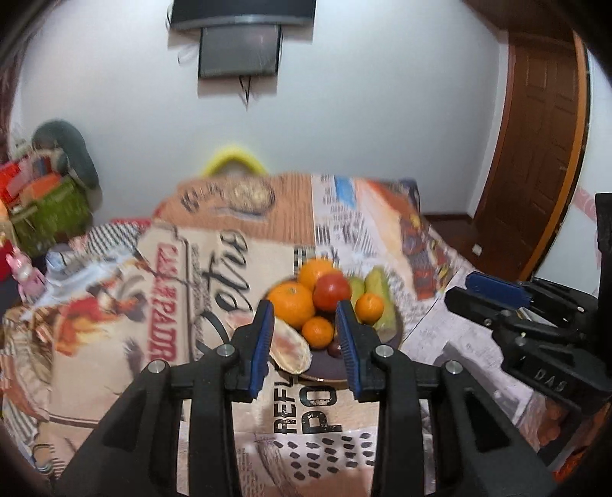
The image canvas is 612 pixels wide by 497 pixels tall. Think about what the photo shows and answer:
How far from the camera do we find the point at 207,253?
37.4 centimetres

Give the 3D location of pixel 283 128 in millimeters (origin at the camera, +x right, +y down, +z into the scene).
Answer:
(-125, -630, 1145)

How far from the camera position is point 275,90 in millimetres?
1009

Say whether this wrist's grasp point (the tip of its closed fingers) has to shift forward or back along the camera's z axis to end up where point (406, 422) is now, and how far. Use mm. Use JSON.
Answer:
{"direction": "back", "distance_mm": 84}

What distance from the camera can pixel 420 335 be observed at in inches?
11.15

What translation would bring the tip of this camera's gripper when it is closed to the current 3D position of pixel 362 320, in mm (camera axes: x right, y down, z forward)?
(64, 50, 126)

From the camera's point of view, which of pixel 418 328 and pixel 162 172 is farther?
pixel 162 172

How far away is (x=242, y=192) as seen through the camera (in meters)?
0.518

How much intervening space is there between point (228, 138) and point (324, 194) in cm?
81.7

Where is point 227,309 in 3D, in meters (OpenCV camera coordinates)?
(-0.105, 0.083, 0.289)

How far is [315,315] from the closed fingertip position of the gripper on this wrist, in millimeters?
158

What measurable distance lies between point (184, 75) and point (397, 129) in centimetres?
127.7

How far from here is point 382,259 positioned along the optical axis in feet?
1.356

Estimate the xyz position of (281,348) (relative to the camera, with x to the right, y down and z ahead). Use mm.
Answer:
(-27, 106, 229)

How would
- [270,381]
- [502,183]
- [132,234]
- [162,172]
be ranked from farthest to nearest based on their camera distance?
1. [502,183]
2. [162,172]
3. [132,234]
4. [270,381]

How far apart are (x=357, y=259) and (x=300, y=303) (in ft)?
0.574

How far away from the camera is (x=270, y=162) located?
4.077 feet

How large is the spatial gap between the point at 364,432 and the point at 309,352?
0.109 metres

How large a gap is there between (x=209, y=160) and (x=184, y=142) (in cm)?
17.4

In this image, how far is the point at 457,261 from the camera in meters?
0.415

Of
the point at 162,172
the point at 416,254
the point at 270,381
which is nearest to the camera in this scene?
the point at 270,381

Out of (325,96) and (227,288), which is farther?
(325,96)

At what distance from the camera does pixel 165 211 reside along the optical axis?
42.1 cm

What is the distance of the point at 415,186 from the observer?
1.361m

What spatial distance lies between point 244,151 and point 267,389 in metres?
1.193

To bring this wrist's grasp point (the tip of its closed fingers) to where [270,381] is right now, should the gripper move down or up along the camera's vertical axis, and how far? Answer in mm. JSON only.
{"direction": "down", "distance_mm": 112}
